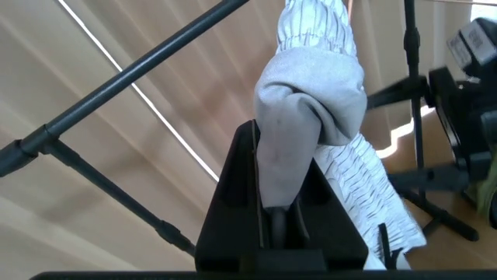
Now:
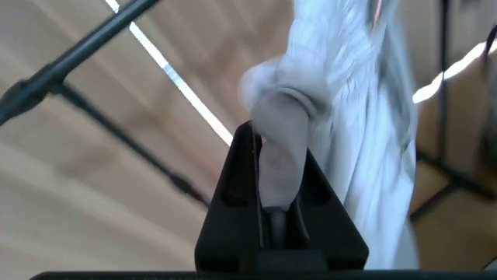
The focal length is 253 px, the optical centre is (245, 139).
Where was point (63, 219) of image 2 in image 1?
[43, 266]
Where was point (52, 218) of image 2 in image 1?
[31, 266]
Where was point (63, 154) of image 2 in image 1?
[49, 199]
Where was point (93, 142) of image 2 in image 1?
[81, 187]
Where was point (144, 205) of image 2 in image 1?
[129, 248]
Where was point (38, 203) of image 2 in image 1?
[17, 250]
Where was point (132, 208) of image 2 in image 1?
[117, 250]
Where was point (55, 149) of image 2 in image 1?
[41, 195]
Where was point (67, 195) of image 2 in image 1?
[50, 240]
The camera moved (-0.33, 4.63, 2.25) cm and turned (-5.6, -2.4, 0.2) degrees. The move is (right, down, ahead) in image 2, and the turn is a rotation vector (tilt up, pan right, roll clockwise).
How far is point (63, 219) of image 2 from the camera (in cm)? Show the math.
In image 1: (43, 266)
Lens distortion: small
Without the rotation = (43, 266) rotated by (5.6, 2.4, -0.2) degrees = (68, 234)
Shift in y = 234 - 219 = 15 px
Pixels from centre = 234 - 139 = 95 px
Depth = (focal length * move down - pixels from centre * move ahead) / shift = (253 * 4.63 - 95 * 2.25) / 15 = (1171.39 - 213.75) / 15 = 957.64 / 15 = 63.8 cm
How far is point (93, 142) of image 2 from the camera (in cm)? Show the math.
In image 1: (81, 187)
Lens distortion: small
Without the rotation = (81, 187) rotated by (5.6, 2.4, -0.2) degrees = (98, 161)
Shift in y = 161 - 142 = 19 px
Pixels from centre = 161 - 139 = 22 px
Depth = (focal length * move down - pixels from centre * move ahead) / shift = (253 * 4.63 - 22 * 2.25) / 19 = (1171.39 - 49.5) / 19 = 1121.89 / 19 = 59.0 cm
